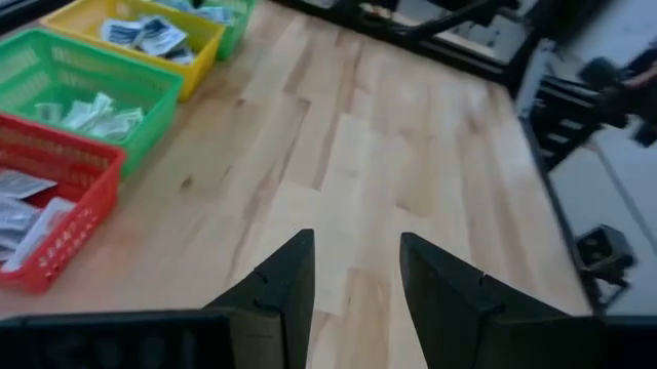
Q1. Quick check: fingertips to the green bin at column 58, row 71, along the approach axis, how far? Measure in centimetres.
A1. 26.4

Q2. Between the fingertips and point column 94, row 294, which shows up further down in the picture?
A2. Point column 94, row 294.

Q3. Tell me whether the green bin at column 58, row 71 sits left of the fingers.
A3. Yes.

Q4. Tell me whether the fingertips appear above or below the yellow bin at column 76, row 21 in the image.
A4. Below.

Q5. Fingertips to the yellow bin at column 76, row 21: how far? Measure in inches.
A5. 17.4

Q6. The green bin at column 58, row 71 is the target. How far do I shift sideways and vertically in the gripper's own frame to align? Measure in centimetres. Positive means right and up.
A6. (-29.5, 5.3)

